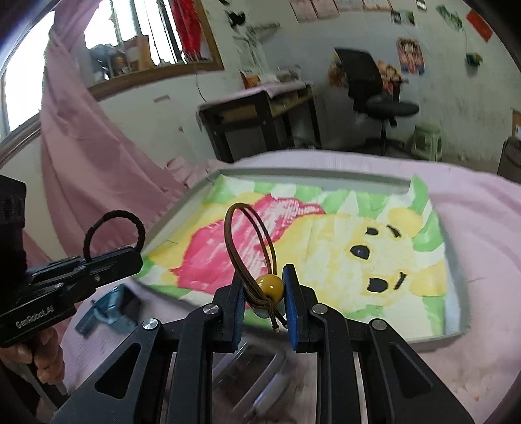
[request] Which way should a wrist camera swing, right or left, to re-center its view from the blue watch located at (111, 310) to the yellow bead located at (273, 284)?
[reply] right
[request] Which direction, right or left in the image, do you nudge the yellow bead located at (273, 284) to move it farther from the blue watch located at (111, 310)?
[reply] right
